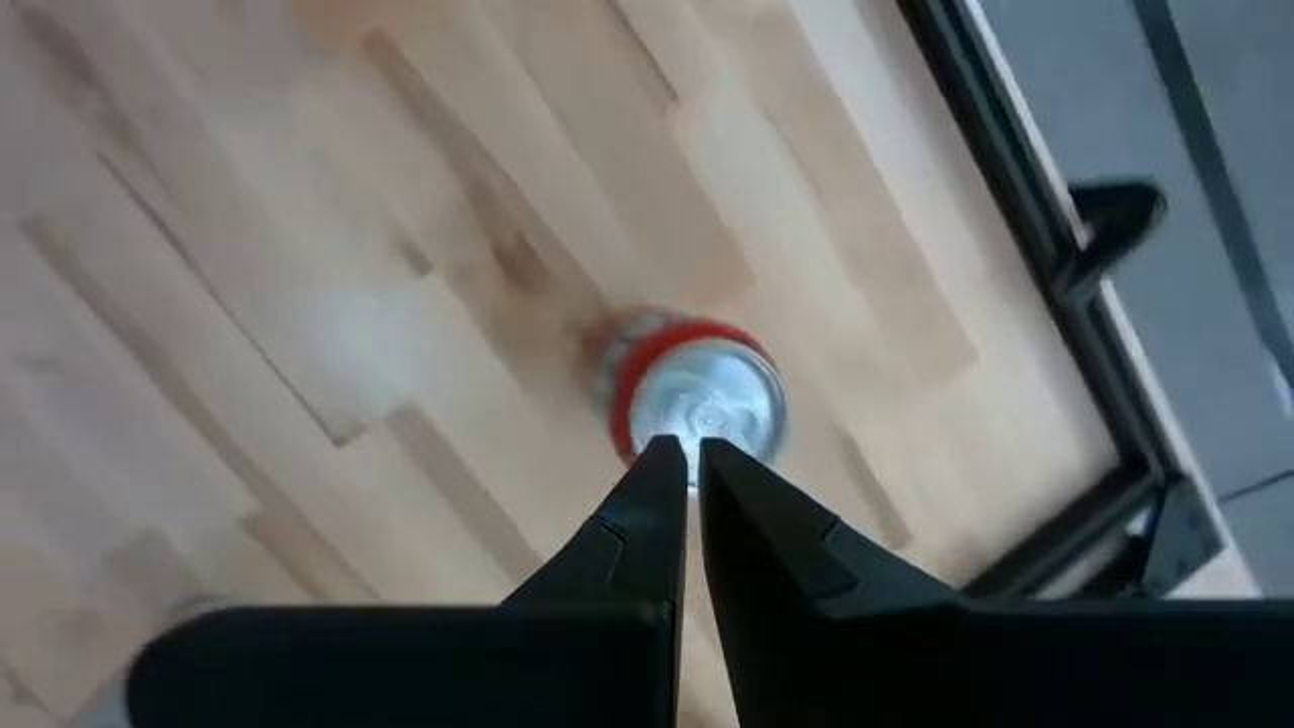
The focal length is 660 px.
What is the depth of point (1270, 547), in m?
1.51
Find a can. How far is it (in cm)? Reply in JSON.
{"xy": [684, 373], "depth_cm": 21.7}
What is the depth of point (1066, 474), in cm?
39.4
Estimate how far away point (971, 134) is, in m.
0.35
